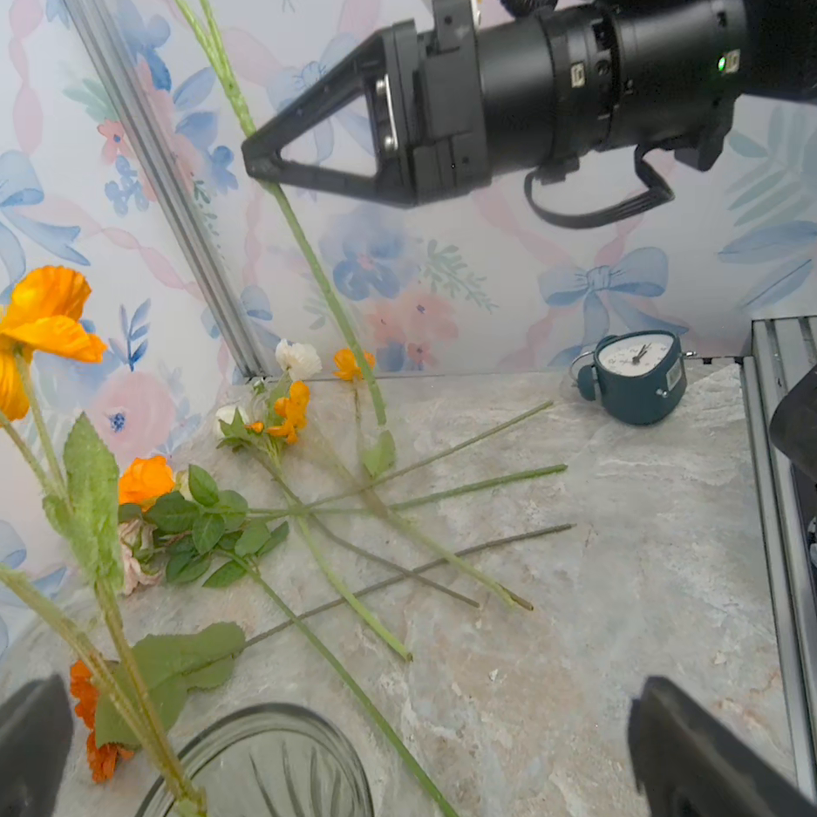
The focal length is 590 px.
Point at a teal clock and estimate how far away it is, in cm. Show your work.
Location: (631, 376)
Opposite edges: (624, 335), (637, 425)
Span in the image = √((637 − 624)² + (425 − 335)²) = 91 px
True span ≈ 9.0 cm
Distance = focal length × true span ÷ span in the image = 590 × 9.0 ÷ 91 = 58.4 cm
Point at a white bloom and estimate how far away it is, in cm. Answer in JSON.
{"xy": [294, 354], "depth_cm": 83.6}
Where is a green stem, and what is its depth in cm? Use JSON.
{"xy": [282, 605], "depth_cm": 53.8}
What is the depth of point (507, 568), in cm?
51.1
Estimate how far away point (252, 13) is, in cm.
68.7
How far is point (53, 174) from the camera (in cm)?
72.6
